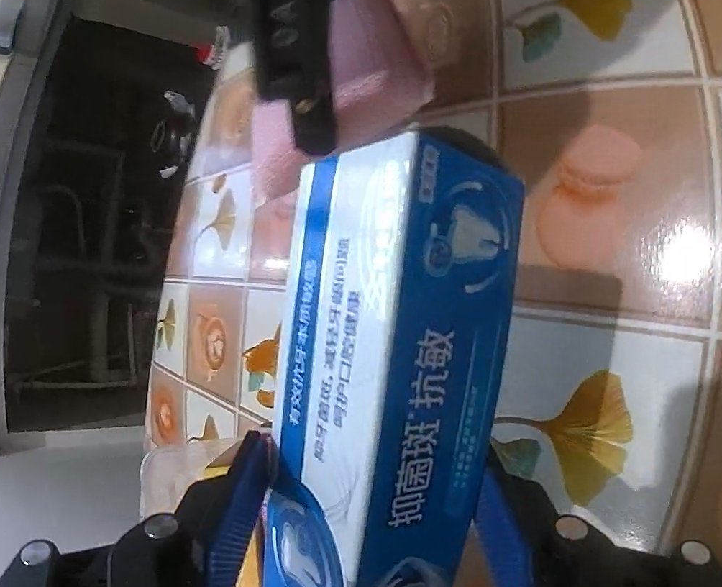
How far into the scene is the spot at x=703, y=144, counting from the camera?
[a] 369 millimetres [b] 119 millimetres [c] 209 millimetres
[b] 119 millimetres
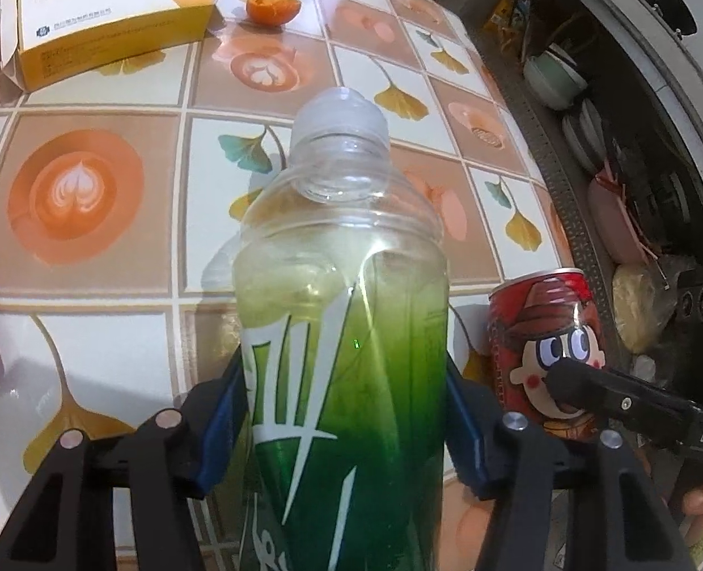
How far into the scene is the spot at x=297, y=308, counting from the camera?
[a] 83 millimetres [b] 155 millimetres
[a] 83 millimetres
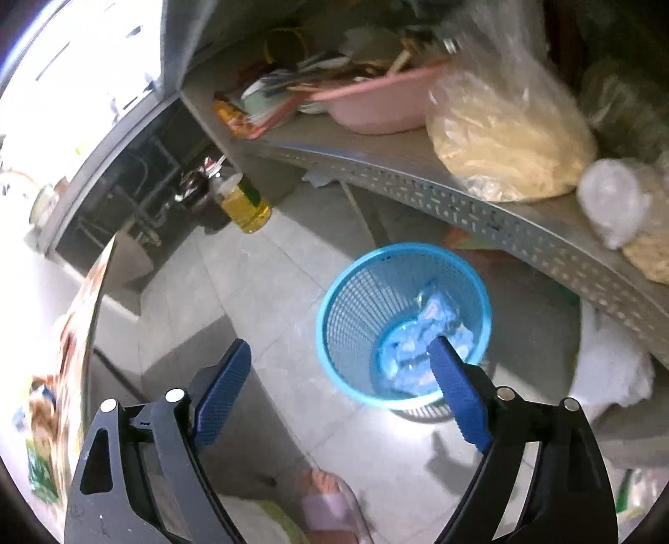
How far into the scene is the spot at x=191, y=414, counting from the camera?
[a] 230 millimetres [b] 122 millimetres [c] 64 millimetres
[c] 64 millimetres
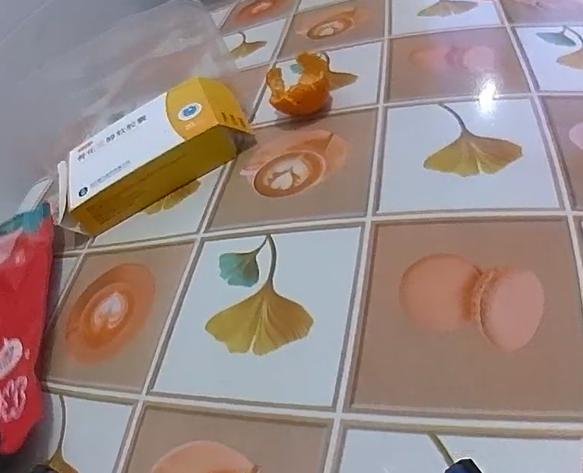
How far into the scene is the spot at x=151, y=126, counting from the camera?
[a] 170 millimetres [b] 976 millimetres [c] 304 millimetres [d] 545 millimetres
[c] 304 millimetres
